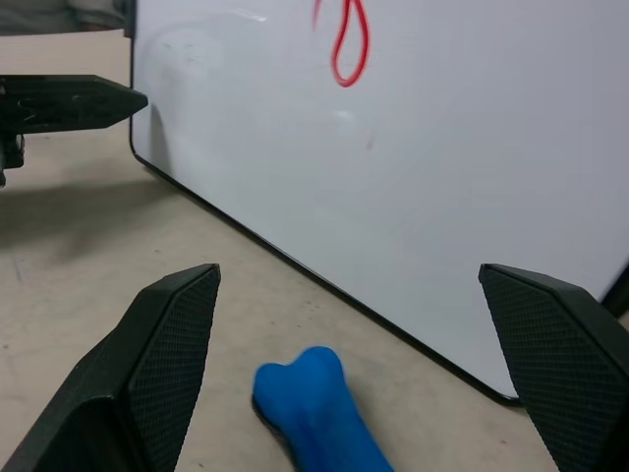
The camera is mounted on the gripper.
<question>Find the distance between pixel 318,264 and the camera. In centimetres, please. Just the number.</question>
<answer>21.5</answer>
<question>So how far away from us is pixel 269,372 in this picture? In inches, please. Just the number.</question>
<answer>6.1</answer>
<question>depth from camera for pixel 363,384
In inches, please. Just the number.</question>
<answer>6.8</answer>
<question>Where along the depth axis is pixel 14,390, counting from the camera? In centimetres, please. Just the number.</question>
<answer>15.2</answer>
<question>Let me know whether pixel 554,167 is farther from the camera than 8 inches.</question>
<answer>No.</answer>
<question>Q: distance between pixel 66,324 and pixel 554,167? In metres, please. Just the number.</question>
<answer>0.214</answer>
